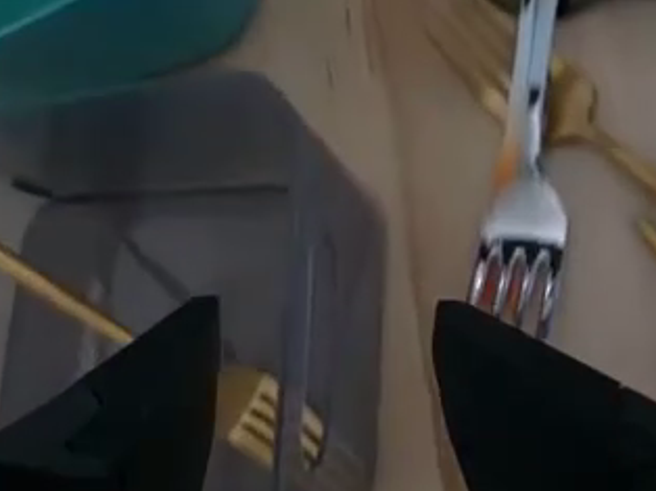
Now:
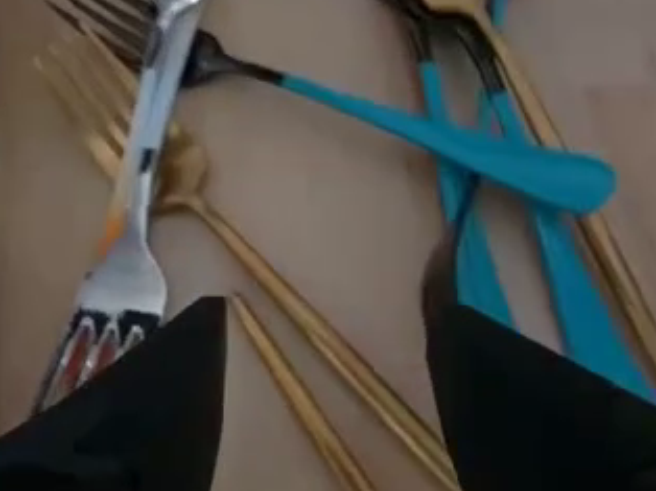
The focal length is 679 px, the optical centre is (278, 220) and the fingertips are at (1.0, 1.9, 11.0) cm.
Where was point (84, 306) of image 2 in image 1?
[488, 238]
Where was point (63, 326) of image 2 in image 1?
[473, 257]
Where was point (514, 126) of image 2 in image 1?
out of view
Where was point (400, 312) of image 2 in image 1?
out of view
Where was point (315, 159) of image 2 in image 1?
out of view
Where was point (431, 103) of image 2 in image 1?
out of view
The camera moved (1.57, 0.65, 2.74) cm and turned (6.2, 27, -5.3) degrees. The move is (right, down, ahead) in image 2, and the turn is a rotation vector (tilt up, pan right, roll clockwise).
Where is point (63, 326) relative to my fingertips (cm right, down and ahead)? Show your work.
Same point in image 1: (473, 257)
Lens distortion: small
With the camera's turn undone = (473, 257) rotated by (-6.2, -27, 5.3) degrees = (139, 334)
Parallax in x = 139 − 63 = 76 px
Pixels from centre = 139 − 278 = -139 px
Depth = (focal length × move right − pixels from centre × move ahead) / parallax = (679 × 1.57 − (-139) × 2.74) / 76 = (1066.03 − (-380.86)) / 76 = 1446.89 / 76 = 19.0 cm
Right of the camera = (x − centre x) × depth / focal length = (63 − 278) × 19.0 / 679 = -6.0 cm
Down from the camera = (y − centre y) × depth / focal length = (326 − 220) × 19.0 / 679 = 3.0 cm
From the fingertips = (right, down, depth) − fingertips = (-6.0, 3.0, 19.0) − (1.0, 1.9, 11.0) = (-7.0, 1.1, 8.0) cm
Between the fingers? no
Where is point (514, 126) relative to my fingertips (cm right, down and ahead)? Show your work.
Same point in image 1: out of view, so can't triangulate
Depth by eye ≈ 19.4 cm
Right of the camera = (x − centre x) × depth / focal length = (514 − 278) × 19.4 / 679 = 6.7 cm
Down from the camera = (y − centre y) × depth / focal length = (126 − 220) × 19.4 / 679 = -2.7 cm
From the fingertips = (right, down, depth) − fingertips = (6.7, -2.7, 19.4) − (1.0, 1.9, 11.0) = (5.7, -4.6, 8.4) cm
Between the fingers? no
